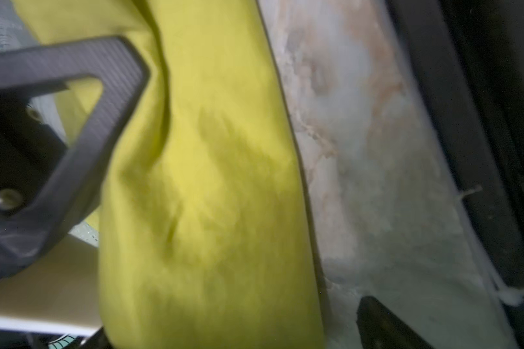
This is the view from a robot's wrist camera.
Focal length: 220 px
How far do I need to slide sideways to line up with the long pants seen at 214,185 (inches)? Left 0.5 inches
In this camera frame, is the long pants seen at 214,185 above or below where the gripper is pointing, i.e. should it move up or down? Up
